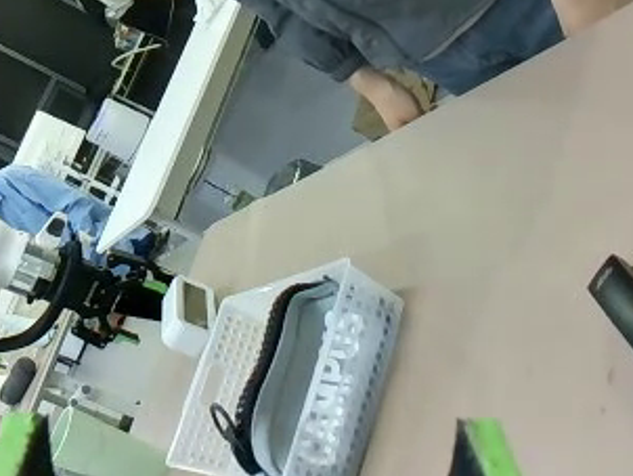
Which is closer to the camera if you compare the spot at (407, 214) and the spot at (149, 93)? The spot at (407, 214)
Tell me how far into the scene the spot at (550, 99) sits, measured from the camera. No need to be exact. 0.7 m
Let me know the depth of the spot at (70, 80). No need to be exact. 6.4 m
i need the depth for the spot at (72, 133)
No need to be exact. 6.3 m
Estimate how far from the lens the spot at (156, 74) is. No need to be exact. 6.6 m
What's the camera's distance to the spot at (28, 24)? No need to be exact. 6.2 m
